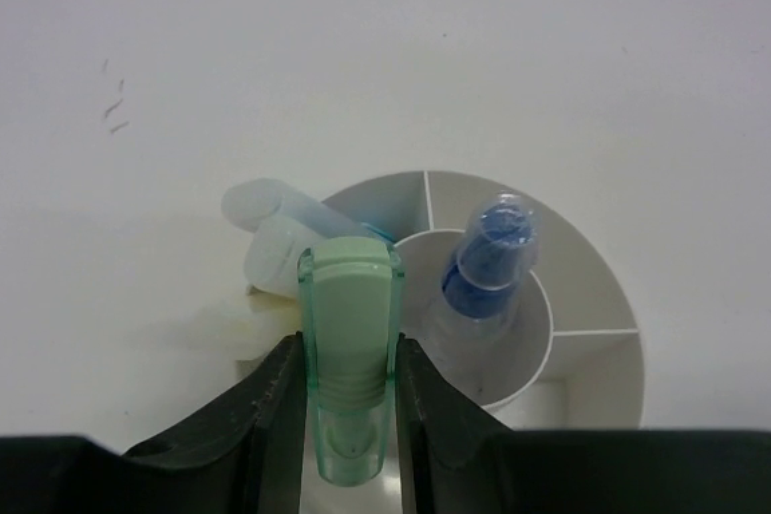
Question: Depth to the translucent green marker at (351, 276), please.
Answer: About 12.5 cm from the camera.

